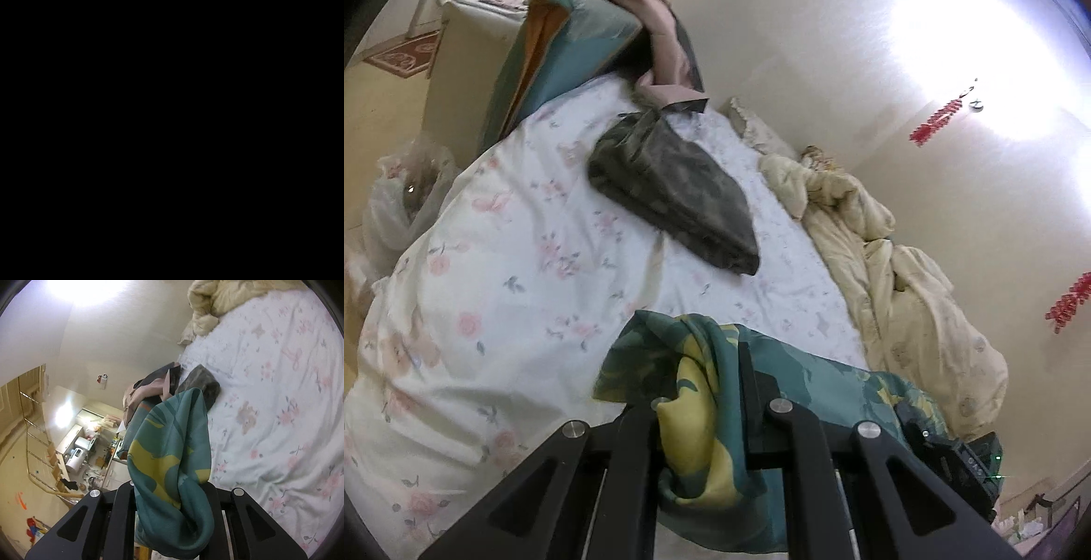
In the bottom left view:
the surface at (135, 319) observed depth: 1.16 meters
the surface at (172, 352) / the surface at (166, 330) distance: 0.28 meters
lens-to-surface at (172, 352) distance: 1.40 meters
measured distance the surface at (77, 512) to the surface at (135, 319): 1.70 meters
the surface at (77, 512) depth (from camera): 0.05 meters
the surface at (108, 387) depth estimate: 1.65 meters
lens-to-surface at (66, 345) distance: 1.22 meters
